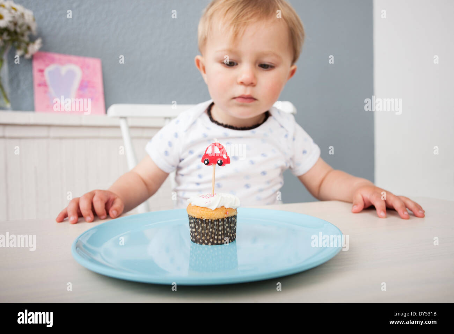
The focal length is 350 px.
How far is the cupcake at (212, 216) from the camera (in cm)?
64.2
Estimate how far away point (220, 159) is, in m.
0.672
